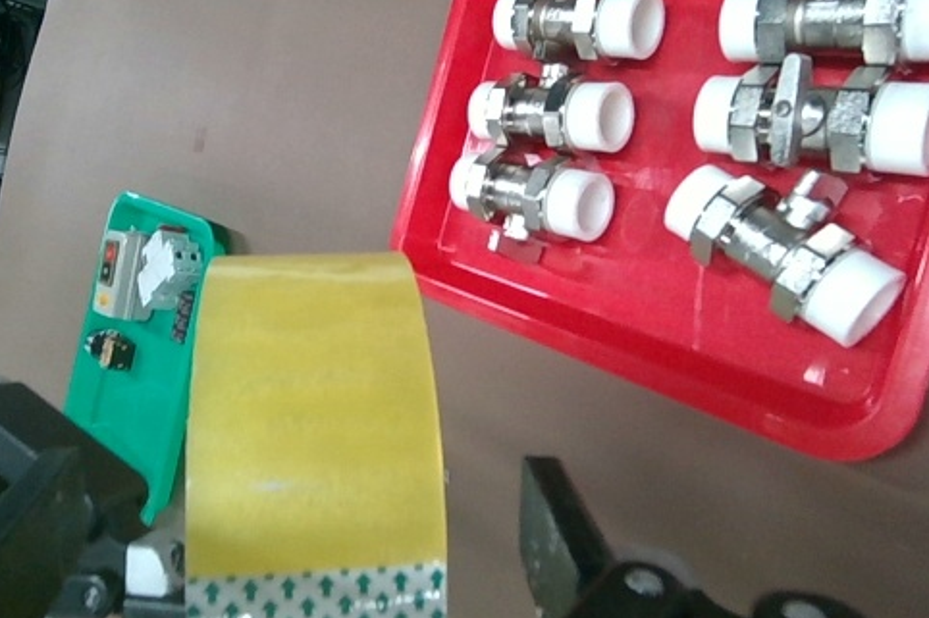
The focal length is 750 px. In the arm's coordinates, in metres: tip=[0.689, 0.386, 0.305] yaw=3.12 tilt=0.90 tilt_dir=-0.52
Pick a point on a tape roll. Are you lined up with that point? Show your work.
Tape roll: at (313, 424)
Going straight down, the gripper lands at: (775, 429)
Offset right in the image ≈ 0.021 m (measured in the arm's xy plane; from this camera angle, the point appears left of the landing spot)
Offset up in the image ≈ 0.010 m
Image right, in the arm's axes = (cos(yaw), sin(yaw)) = (cos(3.12), sin(3.12)) = (-1.000, 0.022)
Image up, in the arm's axes = (-sin(yaw), cos(yaw)) = (-0.022, -1.000)
Move = offset right × image right + offset up × image up = 0.021 × (-1.000, 0.022) + 0.010 × (-0.022, -1.000) = (-0.021, -0.010) m
New position = tip + move = (0.689, 0.386) + (-0.021, -0.010) = (0.668, 0.376) m
Distance to move = √((-0.021)² + (-0.010)²) = 0.023 m
Lined up (within 0.02 m)? 0.023 ≥ 0.02, so no
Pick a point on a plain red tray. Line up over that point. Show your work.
Plain red tray: at (621, 303)
Going straight down, the gripper lands at: (775, 429)
Offset right in the image ≈ -0.082 m
Offset up in the image ≈ 0.070 m
Image right, in the arm's axes = (cos(yaw), sin(yaw)) = (cos(3.12), sin(3.12)) = (-1.000, 0.022)
Image up, in the arm's axes = (-sin(yaw), cos(yaw)) = (-0.022, -1.000)
Move = offset right × image right + offset up × image up = -0.082 × (-1.000, 0.022) + 0.070 × (-0.022, -1.000) = (0.080, -0.072) m
New position = tip + move = (0.689, 0.386) + (0.080, -0.072) = (0.769, 0.314) m
Distance to move = √(0.080² + (-0.072)²) = 0.108 m
Lined up to begin with (within 0.02 m)? 0.108 ≥ 0.02, so no
